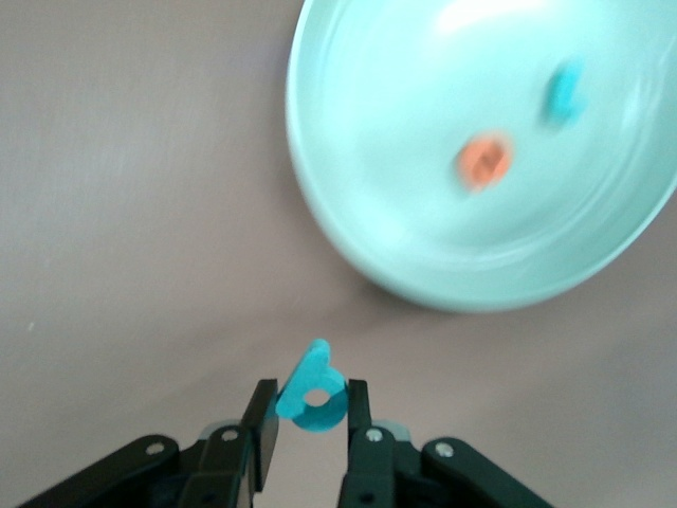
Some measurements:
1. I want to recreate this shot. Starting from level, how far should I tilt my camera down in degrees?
75 degrees
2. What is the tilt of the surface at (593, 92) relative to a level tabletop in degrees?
6 degrees
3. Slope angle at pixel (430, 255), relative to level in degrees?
20 degrees
